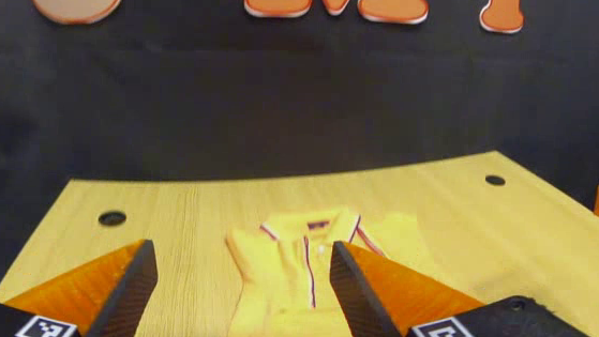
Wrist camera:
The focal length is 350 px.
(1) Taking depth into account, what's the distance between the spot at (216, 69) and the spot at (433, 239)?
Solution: 490 mm
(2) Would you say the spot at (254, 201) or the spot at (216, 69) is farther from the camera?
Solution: the spot at (254, 201)
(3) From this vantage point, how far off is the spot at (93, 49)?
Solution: 476 mm
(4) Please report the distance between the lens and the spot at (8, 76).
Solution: 452 mm
